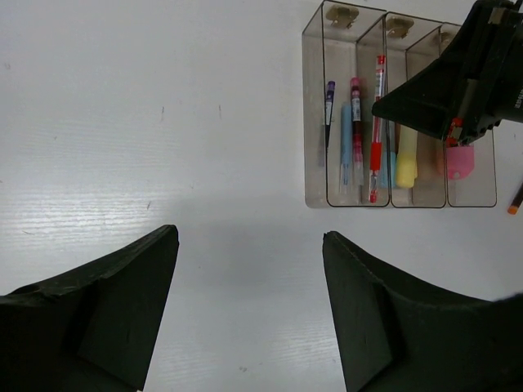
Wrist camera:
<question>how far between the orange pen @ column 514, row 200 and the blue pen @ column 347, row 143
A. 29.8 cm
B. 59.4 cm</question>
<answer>A.</answer>
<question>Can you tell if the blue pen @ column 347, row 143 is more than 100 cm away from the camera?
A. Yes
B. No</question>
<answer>B.</answer>
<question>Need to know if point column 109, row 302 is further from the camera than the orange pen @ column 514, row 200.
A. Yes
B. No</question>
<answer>B.</answer>
